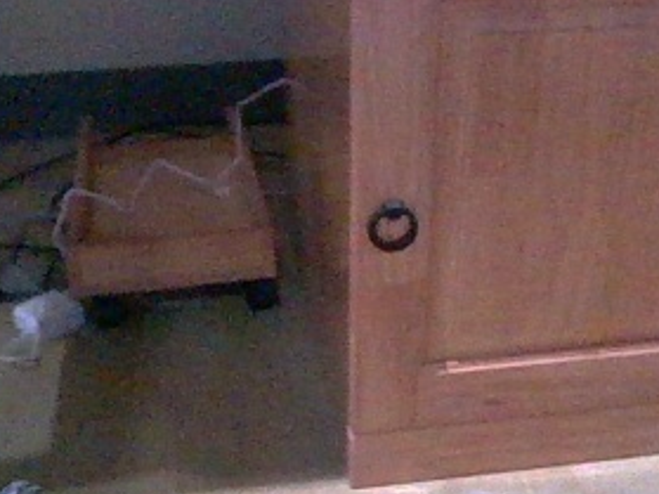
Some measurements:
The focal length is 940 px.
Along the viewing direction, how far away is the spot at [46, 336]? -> roughly 45.9 inches
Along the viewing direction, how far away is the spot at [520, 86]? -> roughly 28.7 inches
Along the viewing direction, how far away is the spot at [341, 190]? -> roughly 31.1 inches
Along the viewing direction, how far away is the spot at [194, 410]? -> roughly 40.1 inches
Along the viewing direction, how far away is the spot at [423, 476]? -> roughly 34.5 inches
